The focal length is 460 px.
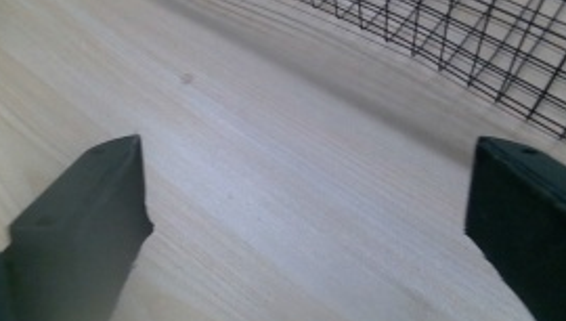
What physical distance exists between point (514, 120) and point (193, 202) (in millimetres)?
127

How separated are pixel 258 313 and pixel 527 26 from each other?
159 mm

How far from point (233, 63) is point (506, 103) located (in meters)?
0.116

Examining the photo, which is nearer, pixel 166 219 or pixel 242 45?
pixel 166 219

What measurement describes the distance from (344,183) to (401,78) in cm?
5.4

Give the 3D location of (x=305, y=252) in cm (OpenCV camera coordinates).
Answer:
(0.8, 3.2, 16.4)

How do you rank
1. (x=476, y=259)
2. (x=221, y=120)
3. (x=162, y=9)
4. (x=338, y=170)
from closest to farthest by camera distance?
(x=476, y=259), (x=338, y=170), (x=221, y=120), (x=162, y=9)

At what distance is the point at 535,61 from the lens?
18.6 centimetres

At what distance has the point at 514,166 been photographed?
8.4 cm

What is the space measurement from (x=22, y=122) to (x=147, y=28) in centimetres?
7.8

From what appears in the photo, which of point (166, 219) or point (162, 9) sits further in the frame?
point (162, 9)

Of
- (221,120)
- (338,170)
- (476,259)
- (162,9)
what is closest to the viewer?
(476,259)

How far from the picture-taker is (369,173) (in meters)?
0.174

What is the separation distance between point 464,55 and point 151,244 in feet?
0.488

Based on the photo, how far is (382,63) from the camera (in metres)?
0.197

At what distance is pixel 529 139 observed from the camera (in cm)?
17.1

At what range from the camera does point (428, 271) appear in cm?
15.4

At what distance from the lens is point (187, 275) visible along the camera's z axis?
6.53 inches

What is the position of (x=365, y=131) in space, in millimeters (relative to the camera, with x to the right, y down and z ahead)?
(33, -12, 183)

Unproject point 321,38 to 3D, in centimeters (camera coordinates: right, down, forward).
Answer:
(1.8, -5.7, 21.0)

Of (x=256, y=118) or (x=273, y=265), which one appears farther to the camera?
(x=256, y=118)

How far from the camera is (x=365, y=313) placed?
15.1 cm

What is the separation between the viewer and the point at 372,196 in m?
0.170
